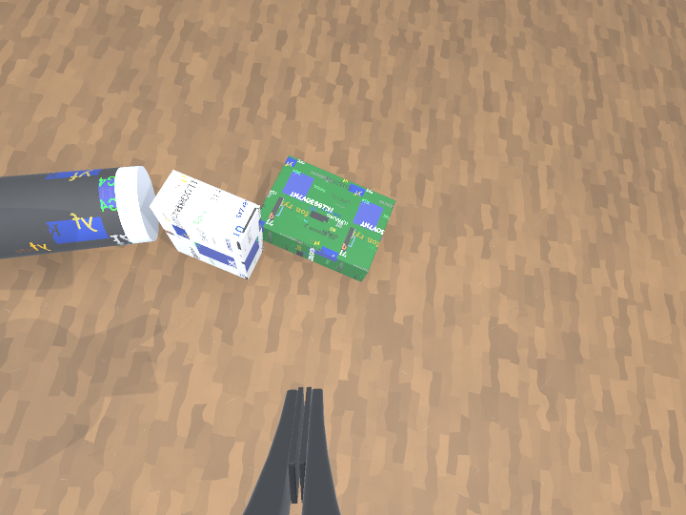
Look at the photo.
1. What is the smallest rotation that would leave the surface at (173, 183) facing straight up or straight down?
Approx. 0°
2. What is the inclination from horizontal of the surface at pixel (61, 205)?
Approx. 19°
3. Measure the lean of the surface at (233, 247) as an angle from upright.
Approx. 0°
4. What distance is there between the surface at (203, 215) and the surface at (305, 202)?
Approx. 10cm
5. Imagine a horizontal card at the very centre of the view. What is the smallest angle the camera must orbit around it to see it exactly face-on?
Approx. 22°
